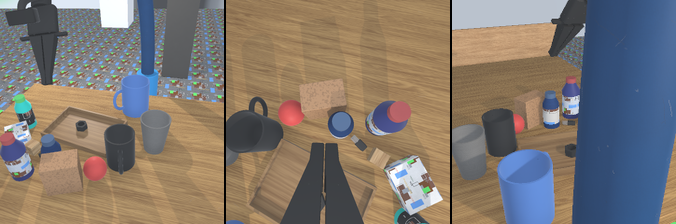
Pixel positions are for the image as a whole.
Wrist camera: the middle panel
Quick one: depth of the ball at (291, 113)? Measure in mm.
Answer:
294 mm
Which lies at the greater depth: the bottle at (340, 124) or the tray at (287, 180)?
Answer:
the tray
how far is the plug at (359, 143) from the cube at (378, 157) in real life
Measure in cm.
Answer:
4.8 cm
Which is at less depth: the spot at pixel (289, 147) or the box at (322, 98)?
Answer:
the box at (322, 98)
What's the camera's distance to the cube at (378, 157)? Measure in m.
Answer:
0.303 m
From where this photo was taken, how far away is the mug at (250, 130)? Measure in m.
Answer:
0.322 m
